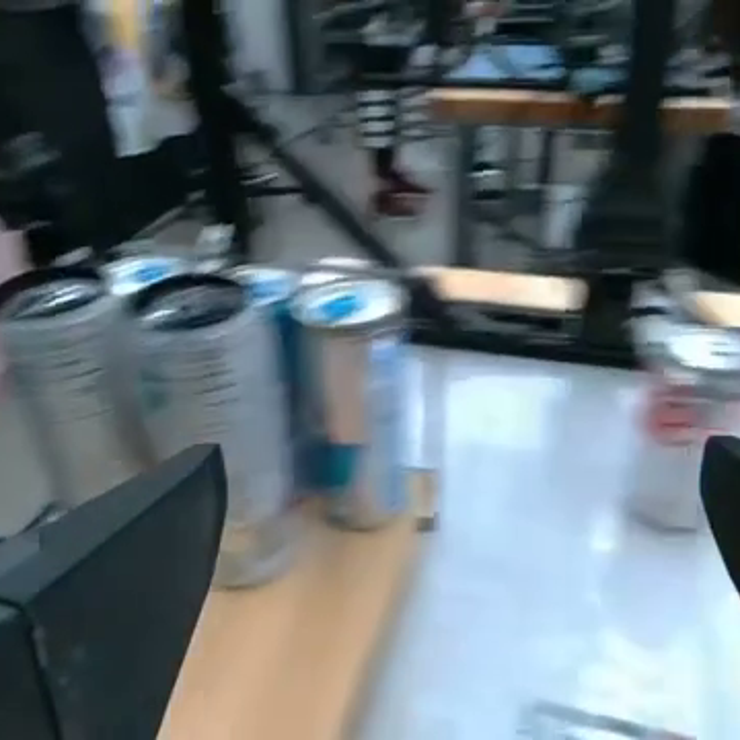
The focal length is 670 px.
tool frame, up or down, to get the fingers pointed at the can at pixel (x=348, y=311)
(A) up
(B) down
B
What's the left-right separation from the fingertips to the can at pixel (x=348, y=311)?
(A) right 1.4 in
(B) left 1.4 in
B
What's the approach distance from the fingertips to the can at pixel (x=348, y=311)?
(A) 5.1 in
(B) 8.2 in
B
